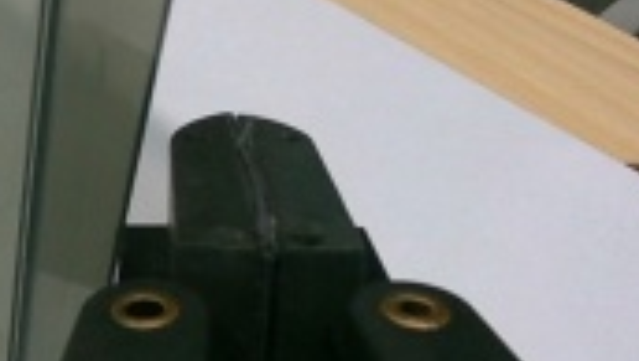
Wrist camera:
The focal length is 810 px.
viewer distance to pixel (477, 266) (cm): 22.2
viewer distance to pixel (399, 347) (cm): 6.9
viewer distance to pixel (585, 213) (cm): 24.2
